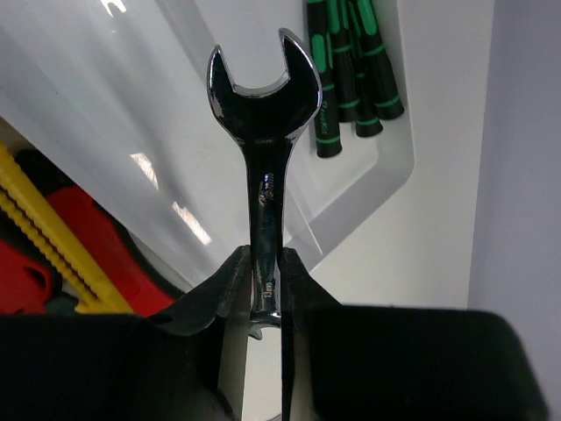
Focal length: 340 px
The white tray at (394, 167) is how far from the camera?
~11.1 inches
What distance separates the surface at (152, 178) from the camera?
~7.3 inches
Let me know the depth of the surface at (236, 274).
~4.3 inches
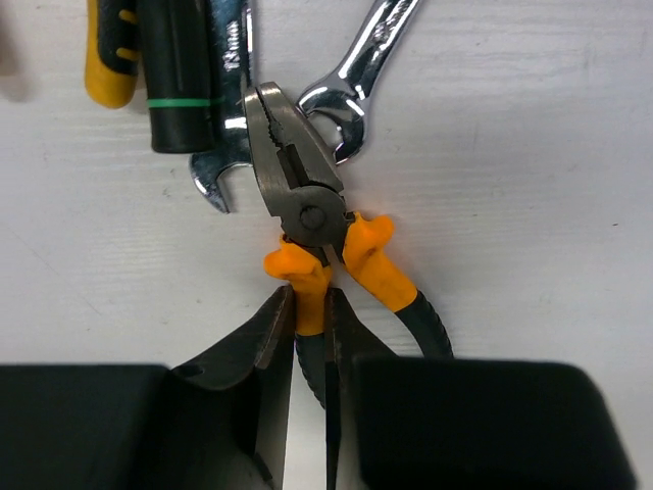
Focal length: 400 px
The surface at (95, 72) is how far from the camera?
~4.0 inches
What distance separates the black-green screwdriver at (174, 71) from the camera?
~4.0 inches
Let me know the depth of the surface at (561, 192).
~5.2 inches
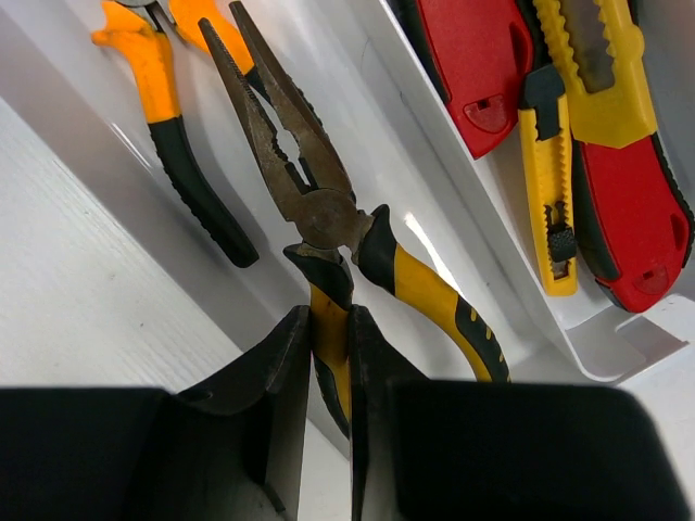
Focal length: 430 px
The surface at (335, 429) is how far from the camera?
~8.2 inches
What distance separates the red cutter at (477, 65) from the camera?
~5.1 inches
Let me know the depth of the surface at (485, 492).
~1.1 inches
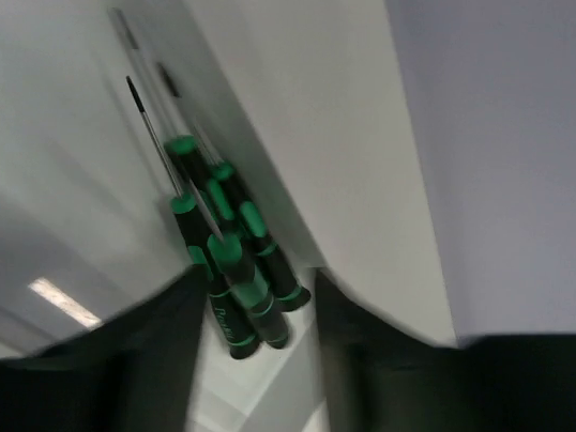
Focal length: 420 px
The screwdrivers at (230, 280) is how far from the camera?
~6.6 inches
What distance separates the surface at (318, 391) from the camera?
~9.7 inches
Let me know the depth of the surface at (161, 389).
~3.1 inches
